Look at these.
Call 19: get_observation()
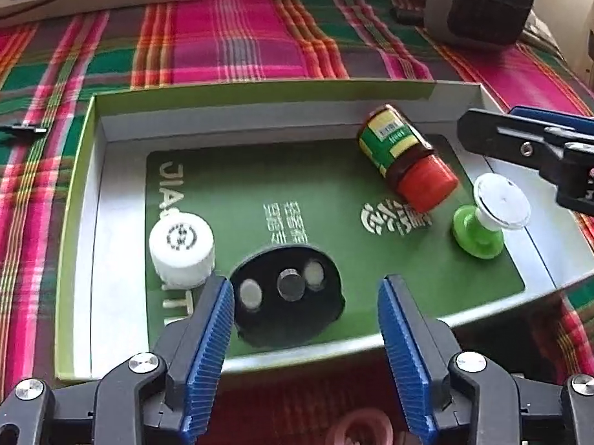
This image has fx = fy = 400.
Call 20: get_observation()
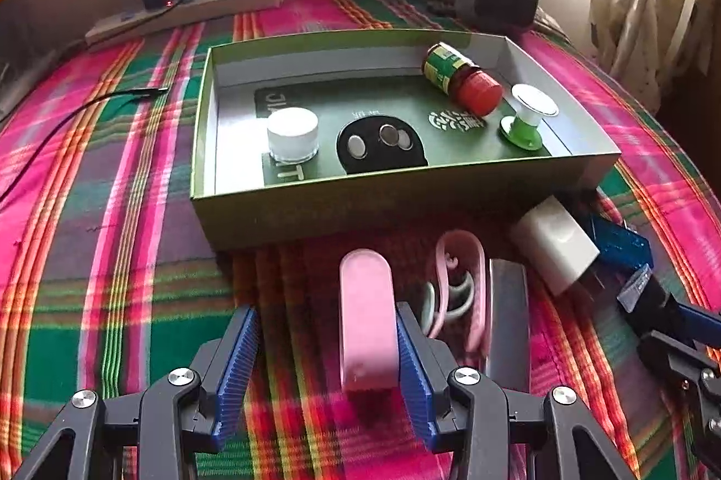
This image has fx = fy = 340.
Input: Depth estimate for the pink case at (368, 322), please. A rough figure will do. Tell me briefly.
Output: It's about 0.10m away.
